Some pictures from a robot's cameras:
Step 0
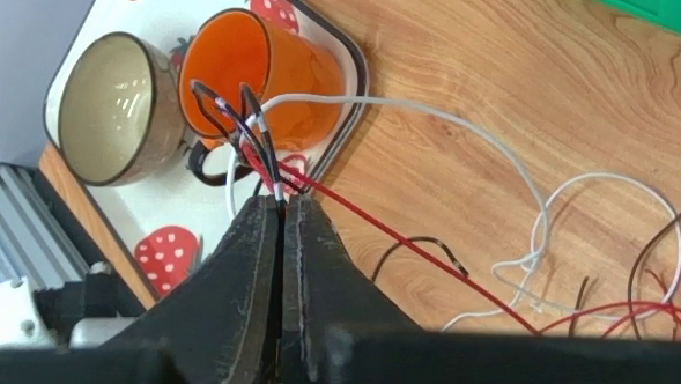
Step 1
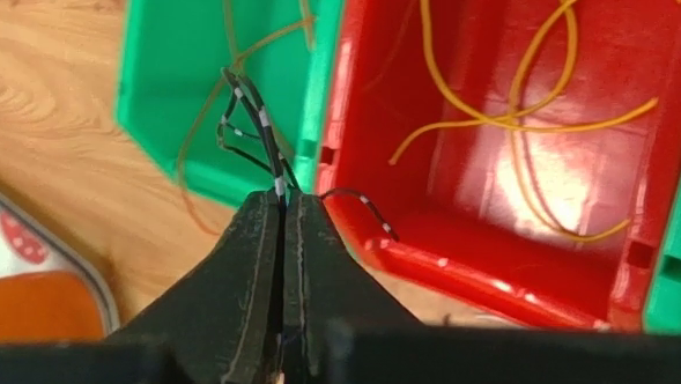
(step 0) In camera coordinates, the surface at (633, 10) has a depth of 39.3 centimetres.
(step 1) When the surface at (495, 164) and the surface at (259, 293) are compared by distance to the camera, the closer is the surface at (259, 293).
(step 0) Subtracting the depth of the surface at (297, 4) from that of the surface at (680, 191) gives -15.8 centimetres.
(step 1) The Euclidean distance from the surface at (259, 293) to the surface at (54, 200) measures 46.2 centimetres.
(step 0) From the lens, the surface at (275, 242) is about 11.6 centimetres away.
